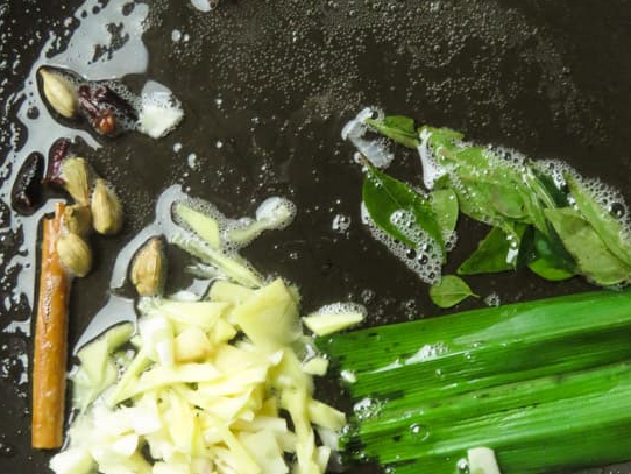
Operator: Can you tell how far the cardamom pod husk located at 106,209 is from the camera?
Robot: 24.1 centimeters
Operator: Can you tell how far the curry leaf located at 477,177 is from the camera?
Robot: 24.4 centimeters
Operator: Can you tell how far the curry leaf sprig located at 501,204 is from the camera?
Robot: 24.1 centimeters
